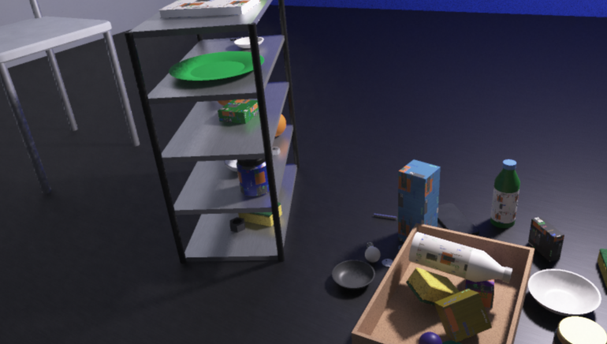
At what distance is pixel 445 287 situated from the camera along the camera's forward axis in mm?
1043

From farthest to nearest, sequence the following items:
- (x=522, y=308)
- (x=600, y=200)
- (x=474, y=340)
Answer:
1. (x=600, y=200)
2. (x=522, y=308)
3. (x=474, y=340)

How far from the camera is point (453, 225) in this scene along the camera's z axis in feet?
4.325

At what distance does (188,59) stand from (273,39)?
10.79 inches

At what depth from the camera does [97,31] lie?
66.59 inches

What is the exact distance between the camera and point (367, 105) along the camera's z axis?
210.9cm

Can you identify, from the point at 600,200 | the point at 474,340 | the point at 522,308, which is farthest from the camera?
the point at 600,200

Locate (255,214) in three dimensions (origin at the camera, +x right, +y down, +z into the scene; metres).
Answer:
(-0.127, 0.112, 1.368)

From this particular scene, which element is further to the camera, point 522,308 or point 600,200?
point 600,200

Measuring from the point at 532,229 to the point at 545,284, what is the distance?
0.523ft

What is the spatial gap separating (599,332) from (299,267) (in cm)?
63.0

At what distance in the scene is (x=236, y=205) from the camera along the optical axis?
121.0cm

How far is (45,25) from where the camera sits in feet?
5.785

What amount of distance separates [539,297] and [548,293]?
0.028 metres

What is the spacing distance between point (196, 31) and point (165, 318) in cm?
61.1

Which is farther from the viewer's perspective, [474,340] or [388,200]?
[388,200]

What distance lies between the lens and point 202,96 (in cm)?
107.0

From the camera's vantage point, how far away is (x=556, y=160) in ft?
5.197

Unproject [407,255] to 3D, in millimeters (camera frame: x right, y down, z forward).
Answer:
(239, 190, 1178)

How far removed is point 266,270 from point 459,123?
1.013 m

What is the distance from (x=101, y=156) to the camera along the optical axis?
6.166 feet

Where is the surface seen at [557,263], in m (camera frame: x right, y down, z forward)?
(0.577, 0.208, 1.170)
